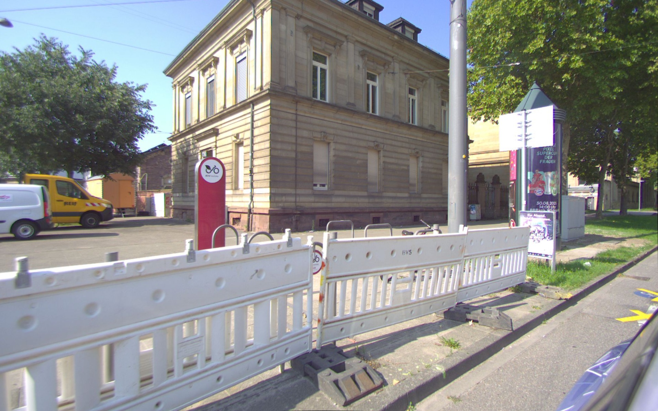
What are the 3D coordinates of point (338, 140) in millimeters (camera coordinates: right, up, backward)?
(620, 2695, -15509)

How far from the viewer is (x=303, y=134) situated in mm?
14283

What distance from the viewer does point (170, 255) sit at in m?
7.87

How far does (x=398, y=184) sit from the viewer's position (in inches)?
721

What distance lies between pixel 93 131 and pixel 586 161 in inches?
1736

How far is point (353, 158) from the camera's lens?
1614 centimetres

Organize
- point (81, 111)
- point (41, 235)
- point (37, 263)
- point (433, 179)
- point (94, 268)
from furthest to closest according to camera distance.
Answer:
point (433, 179)
point (81, 111)
point (41, 235)
point (37, 263)
point (94, 268)

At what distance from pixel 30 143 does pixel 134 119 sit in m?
4.35

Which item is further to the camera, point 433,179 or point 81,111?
point 433,179

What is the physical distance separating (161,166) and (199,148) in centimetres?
4309

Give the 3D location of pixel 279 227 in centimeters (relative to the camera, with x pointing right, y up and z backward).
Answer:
(-178, -99, -1344)

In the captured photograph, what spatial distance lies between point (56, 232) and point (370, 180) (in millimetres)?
13597

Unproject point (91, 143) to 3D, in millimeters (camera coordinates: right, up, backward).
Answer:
(-11110, 2654, -16193)

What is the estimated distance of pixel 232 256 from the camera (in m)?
7.90

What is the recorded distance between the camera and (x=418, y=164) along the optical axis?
1996 centimetres

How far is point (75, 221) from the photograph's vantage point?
15143mm

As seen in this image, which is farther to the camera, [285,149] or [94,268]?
[285,149]

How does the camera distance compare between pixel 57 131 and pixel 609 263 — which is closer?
pixel 609 263

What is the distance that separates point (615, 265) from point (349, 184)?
10.1m

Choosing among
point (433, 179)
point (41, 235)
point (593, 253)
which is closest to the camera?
point (593, 253)

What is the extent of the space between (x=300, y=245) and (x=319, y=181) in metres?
5.86

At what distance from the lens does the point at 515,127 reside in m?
7.15

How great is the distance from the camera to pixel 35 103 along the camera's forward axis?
14.6 meters
